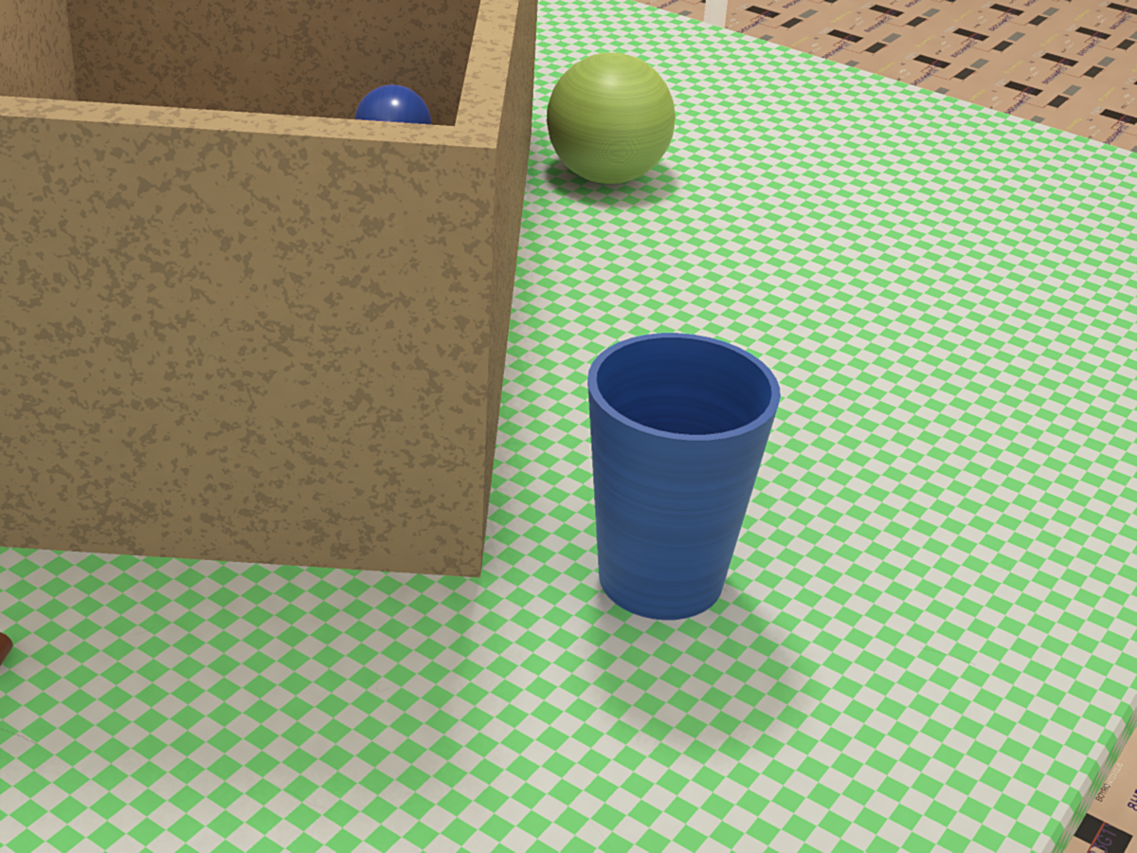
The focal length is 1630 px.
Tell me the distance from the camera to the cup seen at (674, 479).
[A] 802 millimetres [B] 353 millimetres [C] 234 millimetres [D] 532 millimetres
[D]
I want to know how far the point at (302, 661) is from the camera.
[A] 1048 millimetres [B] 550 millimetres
[B]
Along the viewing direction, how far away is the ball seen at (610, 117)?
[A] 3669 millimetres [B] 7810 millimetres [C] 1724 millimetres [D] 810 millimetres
[D]
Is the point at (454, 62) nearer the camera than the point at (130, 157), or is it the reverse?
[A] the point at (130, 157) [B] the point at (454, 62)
[A]
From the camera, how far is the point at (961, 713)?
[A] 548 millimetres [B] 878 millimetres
[A]
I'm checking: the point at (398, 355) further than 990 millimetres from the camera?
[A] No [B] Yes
[A]
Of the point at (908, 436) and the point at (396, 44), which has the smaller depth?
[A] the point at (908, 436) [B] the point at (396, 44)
[A]
